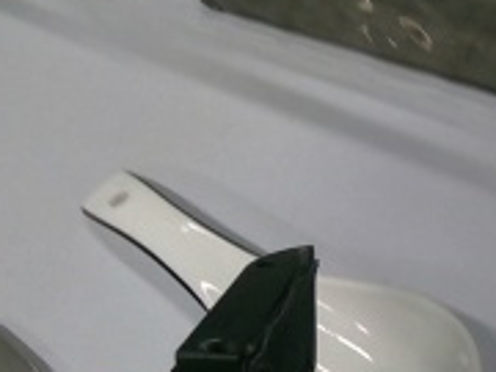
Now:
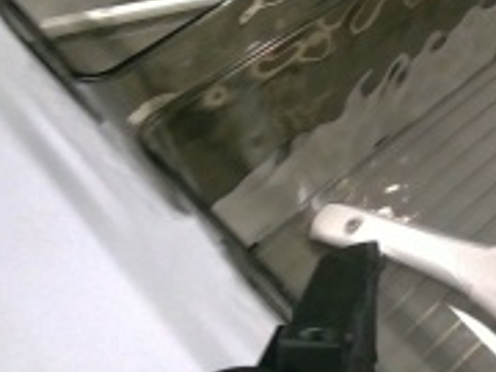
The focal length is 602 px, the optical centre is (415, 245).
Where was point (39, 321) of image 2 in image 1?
out of view
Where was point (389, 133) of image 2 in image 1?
out of view
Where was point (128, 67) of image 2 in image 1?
out of view
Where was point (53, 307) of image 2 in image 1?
out of view
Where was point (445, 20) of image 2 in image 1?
out of view
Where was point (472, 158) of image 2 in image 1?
out of view
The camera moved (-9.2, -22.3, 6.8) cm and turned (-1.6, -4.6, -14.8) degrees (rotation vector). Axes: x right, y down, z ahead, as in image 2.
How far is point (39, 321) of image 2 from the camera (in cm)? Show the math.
Same point in image 1: out of view, so can't triangulate
Estimated depth ≈ 22.2 cm
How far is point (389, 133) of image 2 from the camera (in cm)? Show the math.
Same point in image 1: out of view, so can't triangulate
Estimated depth ≈ 25.5 cm
